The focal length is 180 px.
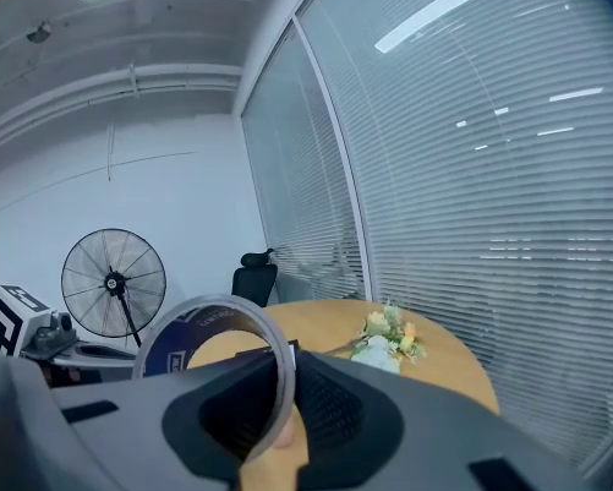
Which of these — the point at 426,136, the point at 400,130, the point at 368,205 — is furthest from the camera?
the point at 368,205

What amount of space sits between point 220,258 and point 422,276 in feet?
5.00

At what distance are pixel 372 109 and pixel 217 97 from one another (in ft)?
6.65

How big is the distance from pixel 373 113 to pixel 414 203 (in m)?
0.36

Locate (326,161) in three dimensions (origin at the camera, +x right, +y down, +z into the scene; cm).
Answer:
(9.9, -41.0, 87.1)

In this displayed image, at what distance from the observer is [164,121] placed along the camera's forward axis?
139.1 cm

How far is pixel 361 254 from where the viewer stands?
30.22 inches

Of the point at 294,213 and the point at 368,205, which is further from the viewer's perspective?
the point at 294,213

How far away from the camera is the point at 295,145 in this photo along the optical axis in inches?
40.50

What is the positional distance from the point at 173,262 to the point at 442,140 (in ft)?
6.09

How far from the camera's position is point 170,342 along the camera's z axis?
0.321 ft

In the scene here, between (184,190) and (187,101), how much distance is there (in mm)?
1100

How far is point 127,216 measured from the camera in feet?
3.92

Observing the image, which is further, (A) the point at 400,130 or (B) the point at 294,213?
(B) the point at 294,213

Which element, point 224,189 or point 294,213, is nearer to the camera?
point 294,213

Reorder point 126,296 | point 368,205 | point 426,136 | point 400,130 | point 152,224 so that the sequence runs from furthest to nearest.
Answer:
point 152,224 → point 126,296 → point 368,205 → point 400,130 → point 426,136

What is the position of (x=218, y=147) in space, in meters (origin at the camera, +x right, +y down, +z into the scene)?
(-0.857, -1.004, 1.636)

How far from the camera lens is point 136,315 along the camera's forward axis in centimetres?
95.0

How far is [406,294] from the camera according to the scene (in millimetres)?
644

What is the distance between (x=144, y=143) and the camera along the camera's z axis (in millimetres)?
1291

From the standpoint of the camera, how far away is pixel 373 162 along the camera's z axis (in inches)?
26.10

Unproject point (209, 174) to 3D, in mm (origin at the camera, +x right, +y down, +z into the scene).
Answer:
(-902, -694, 1576)

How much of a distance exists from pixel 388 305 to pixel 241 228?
1.46 m
